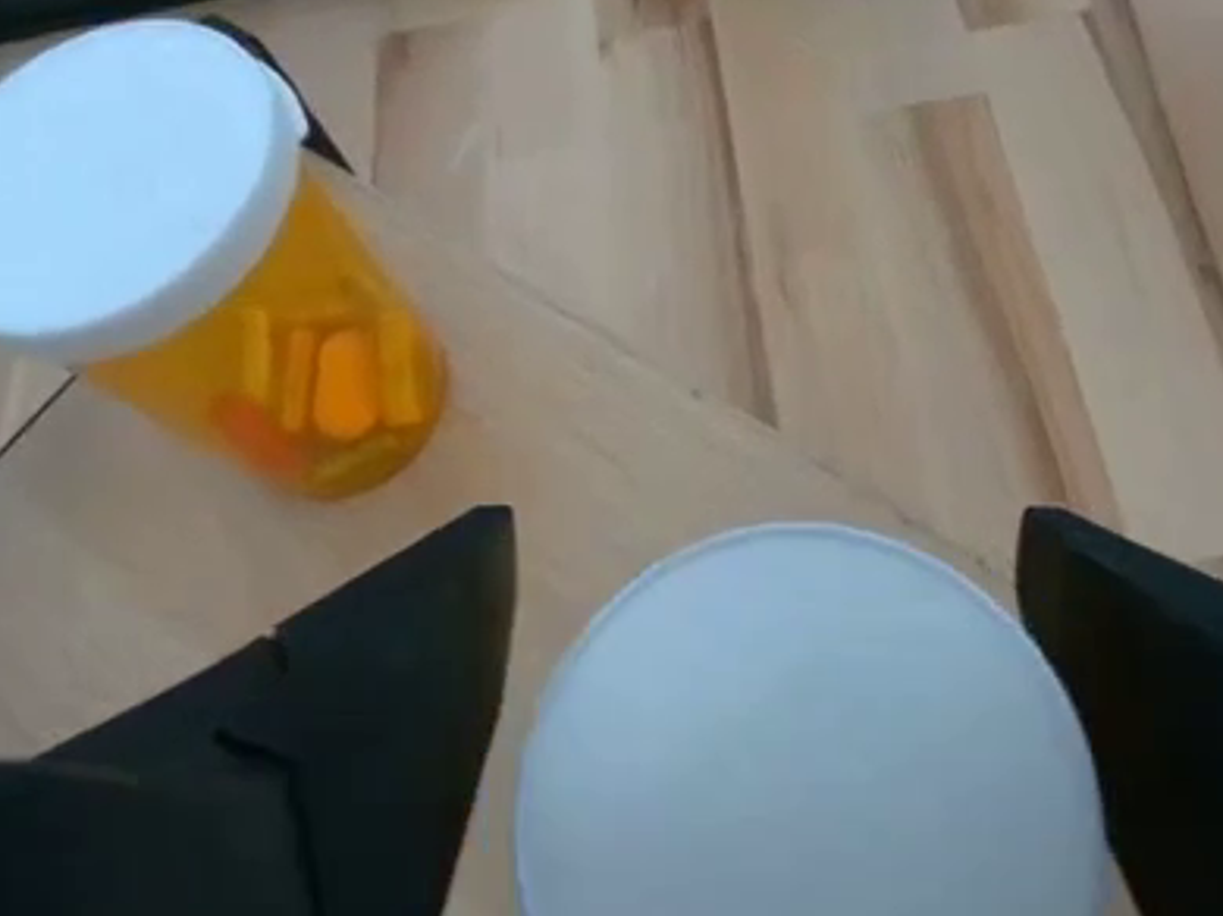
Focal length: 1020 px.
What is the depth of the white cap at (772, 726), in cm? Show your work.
Actual size: about 4.3 cm
Endpoints: (534, 726), (1080, 726)
Size in the image = 1080 - 534 = 546 px
Depth = focal length * actual size / size in the image = 1020 * 4.3 / 546 = 8.0 cm
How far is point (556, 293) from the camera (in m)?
0.353
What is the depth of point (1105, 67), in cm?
36.3
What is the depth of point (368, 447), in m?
0.162
